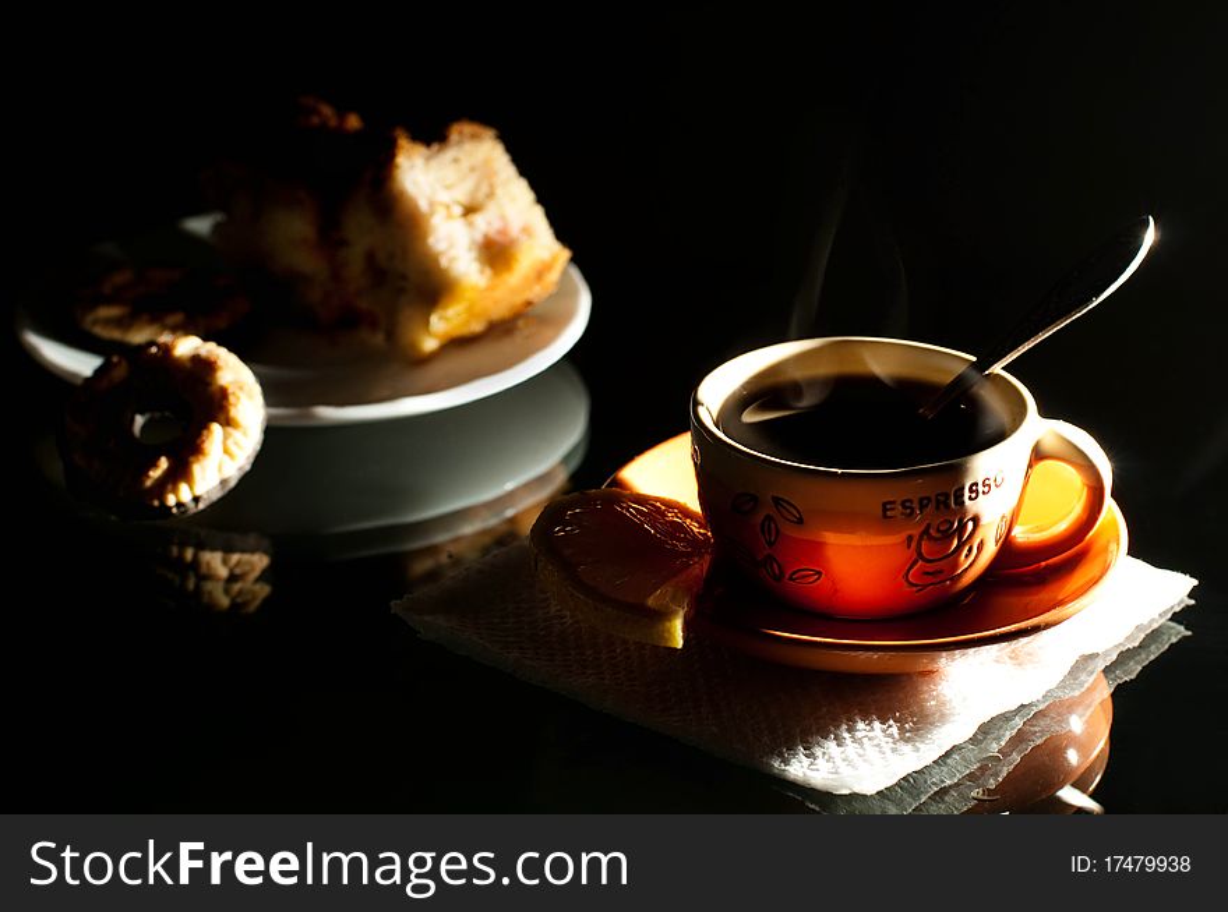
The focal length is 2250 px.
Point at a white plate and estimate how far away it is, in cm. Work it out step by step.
Pixel: (360, 361)
Edges: (38, 361), (578, 340)
Size in the image = √((578 - 38)² + (361 - 340)²) = 540 px
Physical size ≈ 15.1 cm
Depth = focal length · physical size / size in the image = 2250 · 15.1 / 540 = 62.9 cm
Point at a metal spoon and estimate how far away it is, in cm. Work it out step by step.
Pixel: (1058, 307)
Edges: (924, 416), (1153, 229)
Size in the image = √((1153 - 924)² + (416 - 229)²) = 296 px
Physical size ≈ 6.2 cm
Depth = focal length · physical size / size in the image = 2250 · 6.2 / 296 = 47.1 cm
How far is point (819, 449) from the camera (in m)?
0.466
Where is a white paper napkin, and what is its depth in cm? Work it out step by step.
Pixel: (797, 699)
Edges: (401, 610), (1149, 660)
Size in the image = √((1149 - 401)² + (660 - 610)²) = 750 px
Physical size ≈ 15.5 cm
Depth = focal length · physical size / size in the image = 2250 · 15.5 / 750 = 46.5 cm
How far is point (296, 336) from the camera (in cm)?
66.2
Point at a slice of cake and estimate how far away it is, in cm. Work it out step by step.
Pixel: (391, 229)
Edges: (215, 184), (564, 265)
Size in the image = √((564 - 215)² + (265 - 184)²) = 358 px
Physical size ≈ 10.4 cm
Depth = focal length · physical size / size in the image = 2250 · 10.4 / 358 = 65.4 cm
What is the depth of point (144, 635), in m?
0.514
